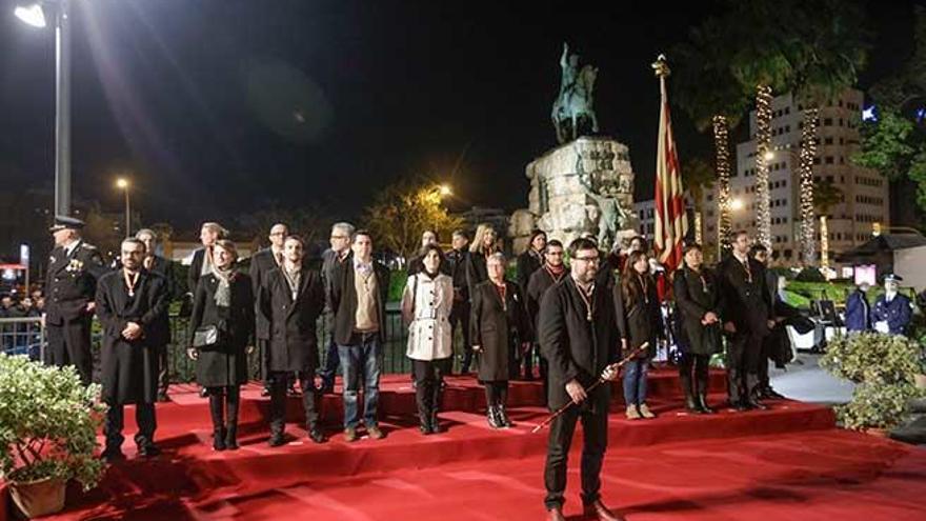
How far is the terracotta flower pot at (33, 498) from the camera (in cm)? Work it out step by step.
Edges: (8, 491), (66, 491)
Real size ≈ 41.3 cm
Apparent size = 66 - 8 = 58 px
Focal length ≈ 750 px
Distance from the camera = focal length × real size / apparent size = 750 × 41.3 / 58 = 534.1 cm
